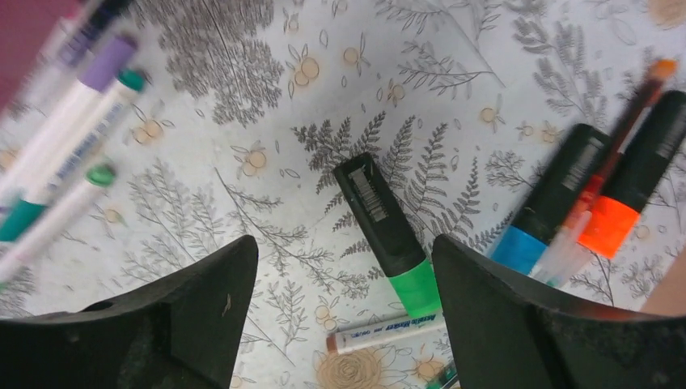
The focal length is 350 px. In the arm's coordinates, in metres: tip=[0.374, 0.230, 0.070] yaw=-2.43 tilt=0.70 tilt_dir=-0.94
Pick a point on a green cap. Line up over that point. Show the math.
Green cap: pixel (415, 287)
Spot straight below the gripper: (338, 209)
Error right in the image ≈ 0.045 m
Error up in the image ≈ -0.046 m
Image right, in the arm's axes = (cos(yaw), sin(yaw)) = (cos(-2.43), sin(-2.43)) = (-0.757, -0.653)
Image up, in the arm's axes = (-sin(yaw), cos(yaw)) = (0.653, -0.757)
Move = error right × image right + error up × image up = 0.045 × (-0.757, -0.653) + (-0.046) × (0.653, -0.757) = (-0.064, 0.005) m
Target = tip + move = (0.374, 0.230) + (-0.064, 0.005) = (0.310, 0.235) m
Length of the move = √((-0.064)² + 0.005²) = 0.064 m
Lined up already (within 0.02 m)? 0.064 ≥ 0.02, so no
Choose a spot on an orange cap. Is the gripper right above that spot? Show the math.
Orange cap: pixel (613, 220)
Spot straight below the gripper: (338, 209)
Error right in the image ≈ 0.167 m
Error up in the image ≈ -0.008 m
Image right, in the arm's axes = (cos(yaw), sin(yaw)) = (cos(-2.43), sin(-2.43)) = (-0.757, -0.653)
Image up, in the arm's axes = (-sin(yaw), cos(yaw)) = (0.653, -0.757)
Move = error right × image right + error up × image up = 0.167 × (-0.757, -0.653) + (-0.008) × (0.653, -0.757) = (-0.132, -0.103) m
Target = tip + move = (0.374, 0.230) + (-0.132, -0.103) = (0.242, 0.127) m
Length of the move = √((-0.132)² + (-0.103)²) = 0.167 m
Lined up (within 0.02 m)? 0.167 ≥ 0.02, so no
